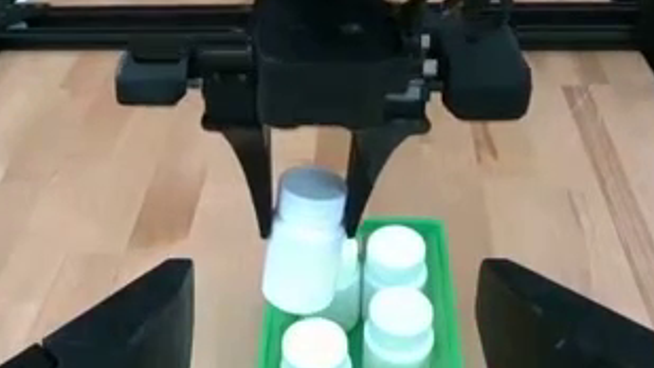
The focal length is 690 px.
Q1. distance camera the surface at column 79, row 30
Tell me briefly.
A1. I'd say 78.5 cm.

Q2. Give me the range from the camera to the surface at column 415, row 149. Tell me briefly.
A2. The surface at column 415, row 149 sits about 62.6 cm away.

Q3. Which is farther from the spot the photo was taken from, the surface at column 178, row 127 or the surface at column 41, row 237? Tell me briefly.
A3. The surface at column 178, row 127, I'd say.

